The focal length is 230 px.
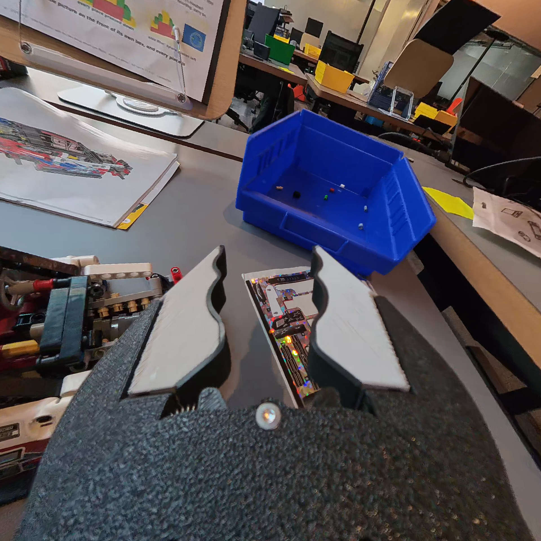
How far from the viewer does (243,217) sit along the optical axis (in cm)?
30.4

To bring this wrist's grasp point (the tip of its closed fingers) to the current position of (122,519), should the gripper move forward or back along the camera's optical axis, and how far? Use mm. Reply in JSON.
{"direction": "back", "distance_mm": 115}

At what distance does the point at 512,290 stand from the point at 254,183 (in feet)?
1.004

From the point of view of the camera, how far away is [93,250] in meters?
0.211

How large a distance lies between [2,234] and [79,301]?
0.151m

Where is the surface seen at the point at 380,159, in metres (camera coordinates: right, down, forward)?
(0.214, -0.216, 0.442)

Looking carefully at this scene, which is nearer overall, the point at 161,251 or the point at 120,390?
the point at 120,390

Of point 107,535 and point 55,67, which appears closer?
point 107,535

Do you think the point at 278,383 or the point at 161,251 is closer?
the point at 278,383

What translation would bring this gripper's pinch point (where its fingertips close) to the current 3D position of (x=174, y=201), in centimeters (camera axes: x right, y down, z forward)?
(-12.5, -7.6, 14.3)

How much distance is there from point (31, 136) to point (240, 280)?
0.314 m

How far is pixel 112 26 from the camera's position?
0.317 meters

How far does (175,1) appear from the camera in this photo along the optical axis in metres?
0.326

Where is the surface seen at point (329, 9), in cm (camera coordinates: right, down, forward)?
(108.0, -478.0, 415.2)

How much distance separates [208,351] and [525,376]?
0.327 metres

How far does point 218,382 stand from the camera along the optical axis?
7.3 cm

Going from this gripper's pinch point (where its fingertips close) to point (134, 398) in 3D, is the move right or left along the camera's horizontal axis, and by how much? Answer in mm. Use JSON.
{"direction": "left", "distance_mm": 35}

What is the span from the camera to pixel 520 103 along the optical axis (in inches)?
180.98

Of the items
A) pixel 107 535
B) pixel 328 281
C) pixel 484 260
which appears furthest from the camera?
pixel 484 260

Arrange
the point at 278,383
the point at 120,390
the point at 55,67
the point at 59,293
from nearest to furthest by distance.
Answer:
the point at 120,390, the point at 59,293, the point at 278,383, the point at 55,67

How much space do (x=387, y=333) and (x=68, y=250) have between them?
0.844 feet

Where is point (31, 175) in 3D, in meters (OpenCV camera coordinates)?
(-0.260, -0.104, 0.247)

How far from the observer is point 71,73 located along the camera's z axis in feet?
1.040

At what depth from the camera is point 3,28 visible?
295mm

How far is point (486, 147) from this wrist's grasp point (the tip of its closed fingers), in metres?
0.692

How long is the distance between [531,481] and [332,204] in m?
0.391

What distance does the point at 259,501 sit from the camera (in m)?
0.040
